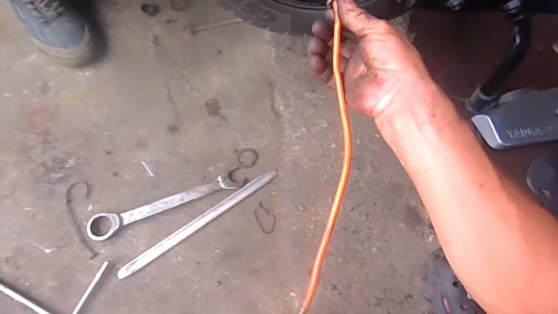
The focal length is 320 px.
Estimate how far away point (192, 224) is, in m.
0.513
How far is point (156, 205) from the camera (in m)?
0.513
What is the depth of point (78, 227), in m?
0.505
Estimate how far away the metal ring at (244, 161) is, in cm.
56.8
